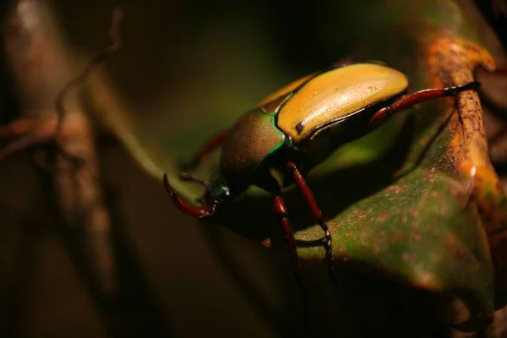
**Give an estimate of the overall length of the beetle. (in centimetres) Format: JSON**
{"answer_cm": 3.0}

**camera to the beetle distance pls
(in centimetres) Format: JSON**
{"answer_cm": 6.4}

